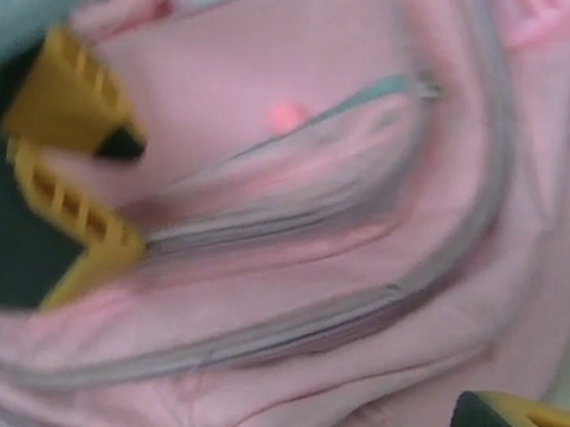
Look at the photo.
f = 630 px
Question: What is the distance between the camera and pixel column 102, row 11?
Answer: 34.3 centimeters.

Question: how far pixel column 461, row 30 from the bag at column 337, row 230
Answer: 10.0 centimeters.

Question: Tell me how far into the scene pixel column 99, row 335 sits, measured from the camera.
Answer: 25.0 centimeters.

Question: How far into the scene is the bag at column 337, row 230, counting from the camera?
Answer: 23.9 centimeters.

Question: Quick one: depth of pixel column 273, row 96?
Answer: 27.6 centimeters.

